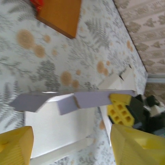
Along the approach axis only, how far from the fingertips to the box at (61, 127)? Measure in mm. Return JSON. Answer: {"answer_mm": 213}
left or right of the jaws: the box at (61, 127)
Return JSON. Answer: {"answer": "left"}
